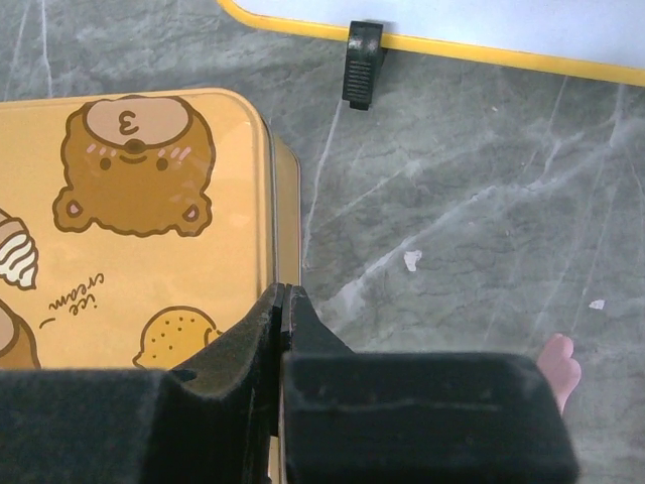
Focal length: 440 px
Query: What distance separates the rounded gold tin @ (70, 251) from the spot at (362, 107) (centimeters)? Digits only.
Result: 13.6
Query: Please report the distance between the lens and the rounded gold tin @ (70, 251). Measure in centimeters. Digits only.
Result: 15.7
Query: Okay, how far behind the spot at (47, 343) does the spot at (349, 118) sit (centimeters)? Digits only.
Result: 5.2
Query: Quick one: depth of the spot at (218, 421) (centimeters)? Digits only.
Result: 4.7
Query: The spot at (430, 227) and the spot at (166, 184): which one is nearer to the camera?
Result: spot at (166, 184)
